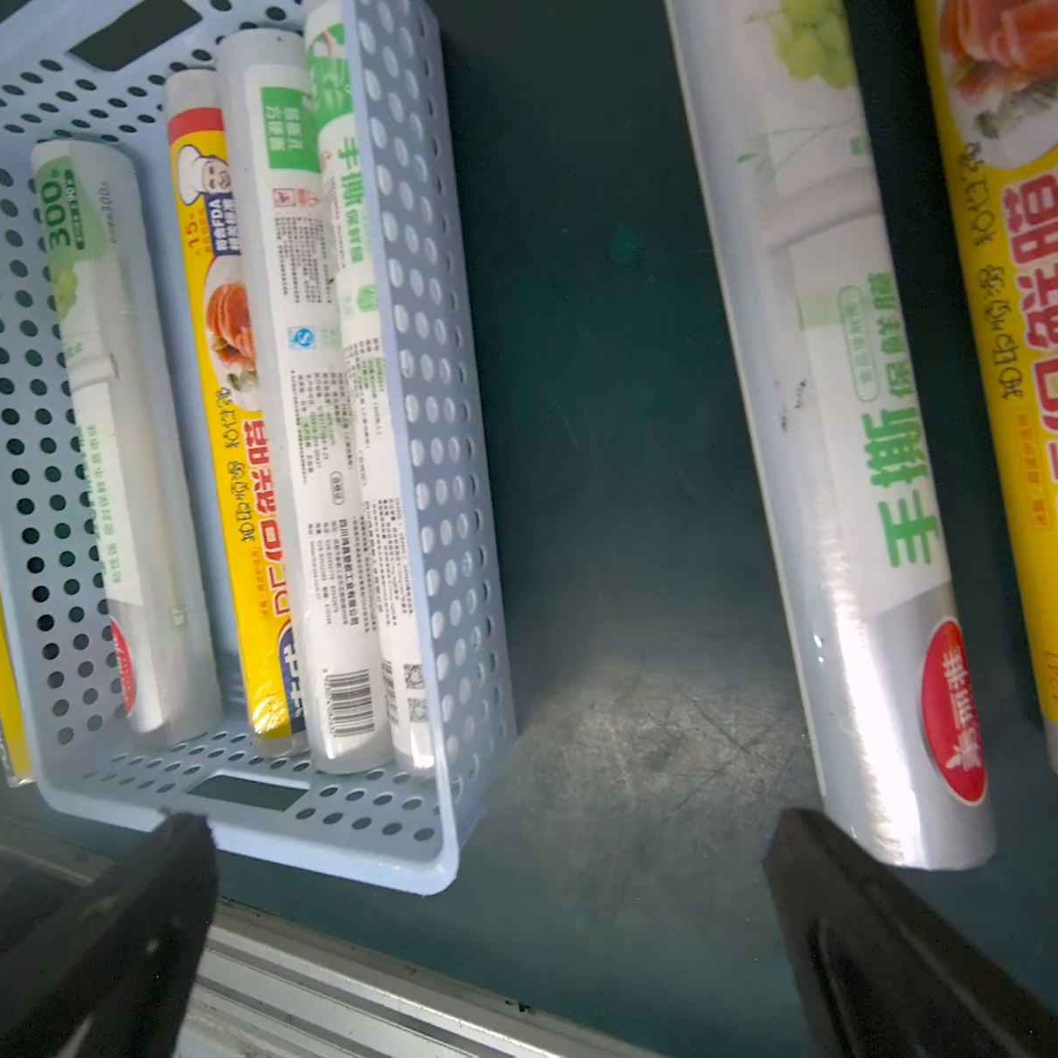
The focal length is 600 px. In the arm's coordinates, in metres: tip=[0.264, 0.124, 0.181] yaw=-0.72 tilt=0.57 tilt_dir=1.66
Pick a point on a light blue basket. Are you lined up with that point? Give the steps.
Light blue basket: at (383, 824)
Where the gripper would land: (666, 614)
Gap right in the image ≈ -0.097 m
Gap up in the image ≈ -0.076 m
Image right, in the arm's axes = (cos(yaw), sin(yaw)) = (cos(-0.72), sin(-0.72)) = (0.752, -0.659)
Image up, in the arm's axes = (-sin(yaw), cos(yaw)) = (0.659, 0.752)
Move = gap right · image right + gap up · image up = -0.097 · (0.752, -0.659) + (-0.076) · (0.659, 0.752) = (-0.123, 0.007) m
Target = tip + move = (0.264, 0.124) + (-0.123, 0.007) = (0.141, 0.131) m
Length of the move = √((-0.123)² + 0.007²) = 0.123 m
Lined up (within 0.02 m)? 0.123 ≥ 0.02, so no
